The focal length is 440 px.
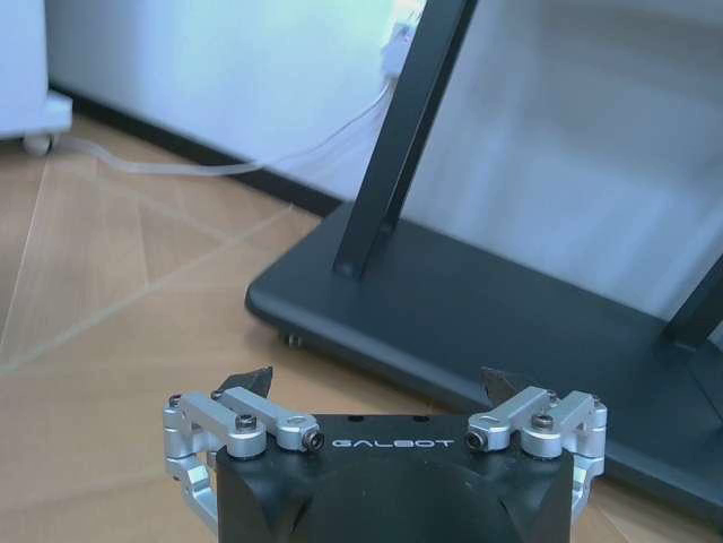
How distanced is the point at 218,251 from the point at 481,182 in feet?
1.591

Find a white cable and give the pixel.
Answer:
(224, 170)

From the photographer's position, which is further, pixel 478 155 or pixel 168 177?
pixel 168 177

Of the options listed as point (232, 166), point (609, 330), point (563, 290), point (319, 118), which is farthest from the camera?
point (232, 166)

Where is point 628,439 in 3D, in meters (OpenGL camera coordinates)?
(0.287, -0.172, -0.459)

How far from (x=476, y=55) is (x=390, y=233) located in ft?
1.098

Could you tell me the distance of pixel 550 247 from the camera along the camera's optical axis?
0.822 m

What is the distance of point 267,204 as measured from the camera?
0.931m

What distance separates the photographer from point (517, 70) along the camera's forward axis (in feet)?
2.399

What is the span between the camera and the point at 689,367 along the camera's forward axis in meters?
0.642

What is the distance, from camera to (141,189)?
824mm

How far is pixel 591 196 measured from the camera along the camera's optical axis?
76.8 centimetres

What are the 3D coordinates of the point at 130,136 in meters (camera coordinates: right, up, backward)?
(-0.523, 0.323, -1.022)

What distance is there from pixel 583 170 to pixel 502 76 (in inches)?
8.40

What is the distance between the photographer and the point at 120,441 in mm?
390

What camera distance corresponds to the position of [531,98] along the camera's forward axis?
741 millimetres

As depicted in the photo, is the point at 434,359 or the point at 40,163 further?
the point at 40,163

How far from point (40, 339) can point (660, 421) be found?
690 mm
